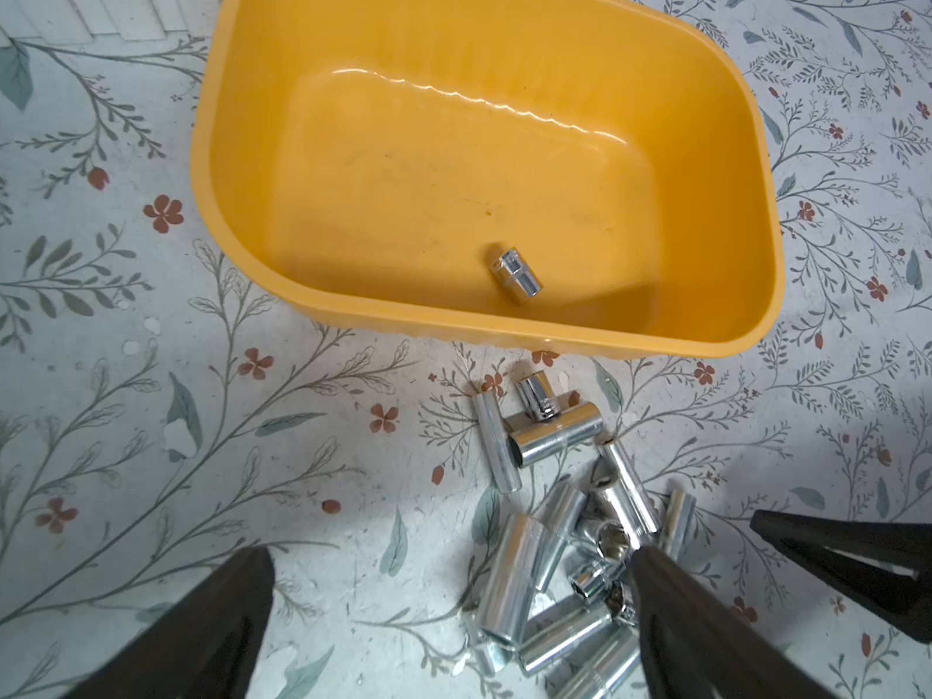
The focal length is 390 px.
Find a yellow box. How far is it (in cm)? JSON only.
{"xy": [231, 181], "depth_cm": 14.8}
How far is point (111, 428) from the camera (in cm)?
16.0
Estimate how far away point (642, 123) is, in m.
0.241
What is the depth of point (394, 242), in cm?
19.9
